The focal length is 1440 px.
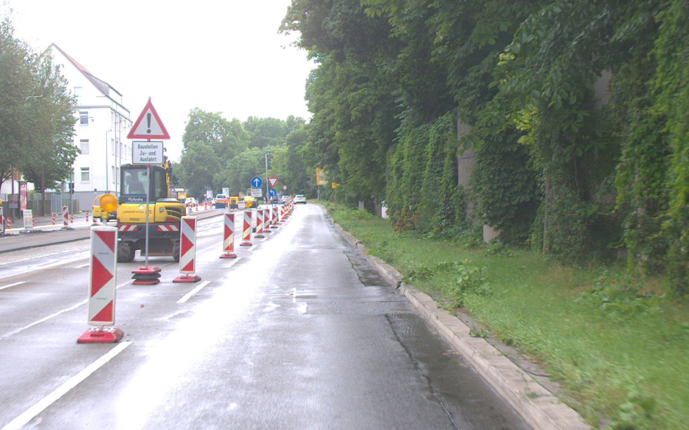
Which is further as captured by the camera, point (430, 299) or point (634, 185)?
point (430, 299)

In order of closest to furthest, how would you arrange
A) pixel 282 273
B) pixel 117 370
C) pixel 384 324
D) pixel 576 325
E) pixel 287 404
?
pixel 287 404 < pixel 117 370 < pixel 576 325 < pixel 384 324 < pixel 282 273

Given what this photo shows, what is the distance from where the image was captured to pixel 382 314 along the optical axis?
19503 millimetres

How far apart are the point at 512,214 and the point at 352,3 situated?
27.3ft

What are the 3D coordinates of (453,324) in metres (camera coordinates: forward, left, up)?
(16.80, -1.27, -1.27)

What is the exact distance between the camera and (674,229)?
1926 cm

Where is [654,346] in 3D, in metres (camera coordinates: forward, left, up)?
(12.07, -2.59, -1.10)

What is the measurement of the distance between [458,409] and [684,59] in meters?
6.93

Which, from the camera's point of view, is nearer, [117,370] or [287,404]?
[287,404]

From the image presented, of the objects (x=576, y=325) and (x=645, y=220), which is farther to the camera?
(x=645, y=220)

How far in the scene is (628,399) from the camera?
31.1 feet

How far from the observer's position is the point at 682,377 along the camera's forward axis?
9.76m

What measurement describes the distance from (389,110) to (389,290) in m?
42.5

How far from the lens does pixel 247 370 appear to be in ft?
44.1

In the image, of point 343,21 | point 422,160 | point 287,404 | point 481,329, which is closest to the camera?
point 287,404

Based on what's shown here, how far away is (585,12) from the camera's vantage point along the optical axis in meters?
20.3

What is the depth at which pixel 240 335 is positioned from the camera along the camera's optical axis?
16733 millimetres

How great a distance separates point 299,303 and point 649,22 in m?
7.40

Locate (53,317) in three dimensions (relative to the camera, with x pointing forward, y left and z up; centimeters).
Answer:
(1911, 385, -135)

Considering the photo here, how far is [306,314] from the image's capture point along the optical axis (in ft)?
64.1

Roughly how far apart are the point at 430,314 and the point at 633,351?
8.07 meters

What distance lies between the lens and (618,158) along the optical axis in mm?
23597

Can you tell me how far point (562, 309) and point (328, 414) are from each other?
5.76 meters
